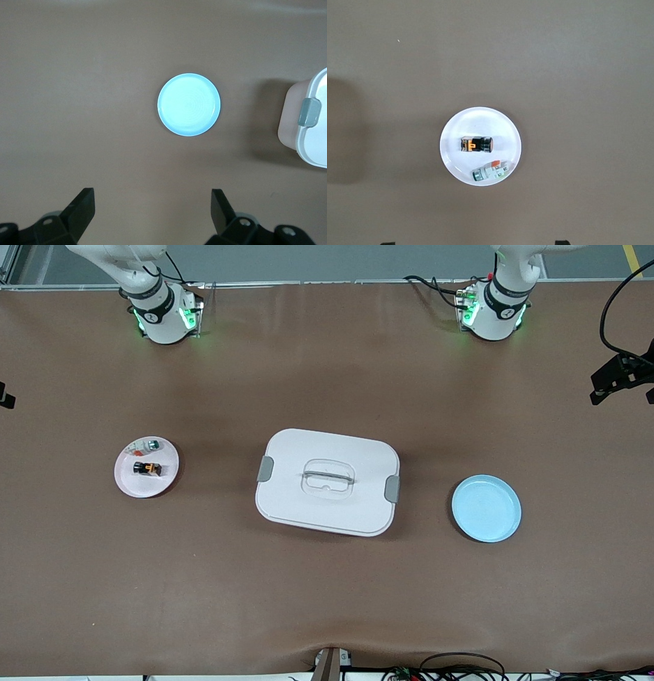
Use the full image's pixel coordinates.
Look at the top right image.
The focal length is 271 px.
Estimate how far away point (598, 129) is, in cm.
60.8
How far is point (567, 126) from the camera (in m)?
0.609
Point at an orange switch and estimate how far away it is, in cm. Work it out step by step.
Location: (478, 145)
Opposite edges: (461, 144), (492, 144)
Apparent size = 492 - 461 = 31 px
Physical size ≈ 7.0 cm
Distance = focal length · physical size / apparent size = 271 · 7.0 / 31 = 61.2 cm
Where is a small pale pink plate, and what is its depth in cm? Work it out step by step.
Location: (478, 122)
Opposite edges: (439, 146), (521, 146)
Apparent size = 521 - 439 = 82 px
Physical size ≈ 18.7 cm
Distance = focal length · physical size / apparent size = 271 · 18.7 / 82 = 61.8 cm
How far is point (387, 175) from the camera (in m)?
0.656
